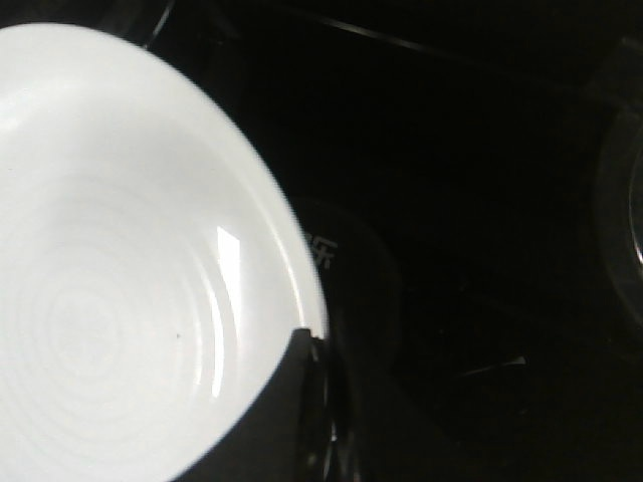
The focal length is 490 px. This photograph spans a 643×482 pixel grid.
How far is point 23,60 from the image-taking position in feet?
0.435

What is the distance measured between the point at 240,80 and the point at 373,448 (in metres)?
0.247

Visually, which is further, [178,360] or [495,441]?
[495,441]

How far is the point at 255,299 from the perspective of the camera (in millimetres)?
128

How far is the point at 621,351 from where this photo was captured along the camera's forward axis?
22.7cm

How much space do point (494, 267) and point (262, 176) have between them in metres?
0.160

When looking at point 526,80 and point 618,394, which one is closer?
point 618,394

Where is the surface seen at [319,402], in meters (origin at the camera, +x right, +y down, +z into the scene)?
(0.000, 0.030, 0.085)

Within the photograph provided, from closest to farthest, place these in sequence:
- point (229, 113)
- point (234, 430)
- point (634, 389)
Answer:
point (234, 430), point (634, 389), point (229, 113)

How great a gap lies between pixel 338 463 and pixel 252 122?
227 mm

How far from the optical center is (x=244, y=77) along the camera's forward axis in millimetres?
279

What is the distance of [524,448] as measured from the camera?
0.760 feet

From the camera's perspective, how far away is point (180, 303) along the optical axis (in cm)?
13.7

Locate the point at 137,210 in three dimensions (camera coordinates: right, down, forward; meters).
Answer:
(-0.051, -0.005, 0.139)

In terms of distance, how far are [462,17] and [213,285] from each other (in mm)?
202

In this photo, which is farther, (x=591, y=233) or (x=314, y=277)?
(x=591, y=233)

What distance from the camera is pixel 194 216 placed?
0.134 metres

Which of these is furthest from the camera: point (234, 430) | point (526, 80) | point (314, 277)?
point (526, 80)

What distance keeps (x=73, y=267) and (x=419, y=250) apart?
0.162 meters

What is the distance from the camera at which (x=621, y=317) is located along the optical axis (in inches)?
8.99

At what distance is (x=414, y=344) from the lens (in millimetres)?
247

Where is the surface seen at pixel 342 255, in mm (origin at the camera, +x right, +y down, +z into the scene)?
(12, 14, 258)

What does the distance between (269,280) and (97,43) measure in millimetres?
74
